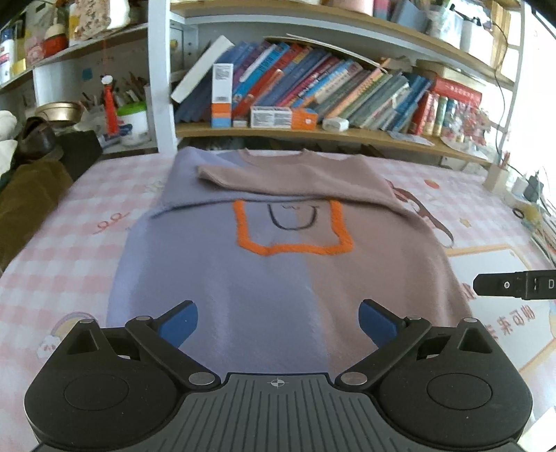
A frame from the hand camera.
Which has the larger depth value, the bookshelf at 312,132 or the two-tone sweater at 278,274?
The bookshelf
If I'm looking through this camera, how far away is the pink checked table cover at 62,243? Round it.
27 cm
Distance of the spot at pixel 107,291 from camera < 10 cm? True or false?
False
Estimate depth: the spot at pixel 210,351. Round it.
19 cm
